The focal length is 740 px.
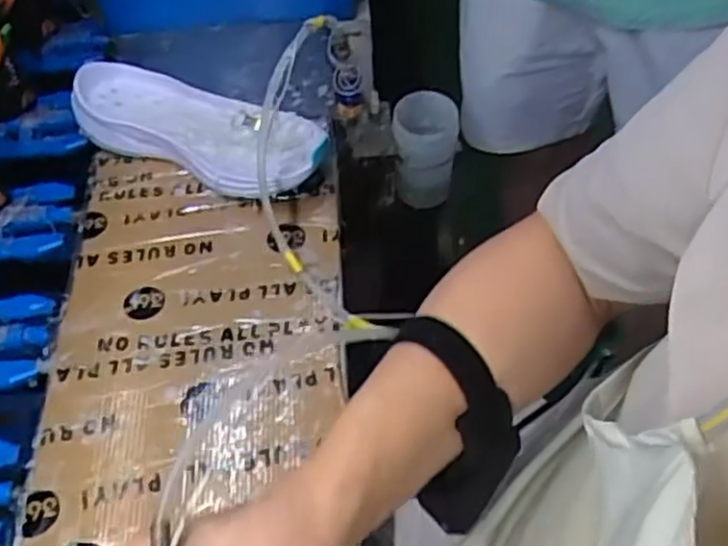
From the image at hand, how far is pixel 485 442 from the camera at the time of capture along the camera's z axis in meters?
0.400

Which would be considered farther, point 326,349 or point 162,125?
point 162,125

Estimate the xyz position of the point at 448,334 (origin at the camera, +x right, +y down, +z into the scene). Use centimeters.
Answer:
(4.6, 3.3, 39.9)

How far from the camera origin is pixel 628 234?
0.351m

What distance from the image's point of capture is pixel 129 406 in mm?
570

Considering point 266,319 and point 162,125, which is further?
point 162,125

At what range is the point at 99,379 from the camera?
0.583 m

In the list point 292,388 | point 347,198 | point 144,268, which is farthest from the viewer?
point 347,198

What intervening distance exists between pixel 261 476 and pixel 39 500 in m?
0.158

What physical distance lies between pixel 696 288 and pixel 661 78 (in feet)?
1.842

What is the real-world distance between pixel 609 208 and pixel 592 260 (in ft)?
0.147

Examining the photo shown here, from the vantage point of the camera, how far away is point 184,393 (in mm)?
573

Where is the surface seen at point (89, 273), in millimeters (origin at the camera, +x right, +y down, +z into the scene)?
(-243, 0, 652)

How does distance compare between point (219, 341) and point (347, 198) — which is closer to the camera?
point (219, 341)

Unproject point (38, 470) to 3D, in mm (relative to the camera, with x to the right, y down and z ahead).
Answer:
(-238, 145, 539)

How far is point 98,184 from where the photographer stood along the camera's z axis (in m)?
0.720

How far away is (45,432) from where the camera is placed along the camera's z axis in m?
0.559

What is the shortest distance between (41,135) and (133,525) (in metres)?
0.509

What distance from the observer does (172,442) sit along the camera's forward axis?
21.63 inches

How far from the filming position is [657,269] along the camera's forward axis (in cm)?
35.4

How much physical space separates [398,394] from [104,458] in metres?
0.280

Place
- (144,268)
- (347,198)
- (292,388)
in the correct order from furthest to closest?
(347,198) > (144,268) > (292,388)

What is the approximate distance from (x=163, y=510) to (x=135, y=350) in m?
0.316
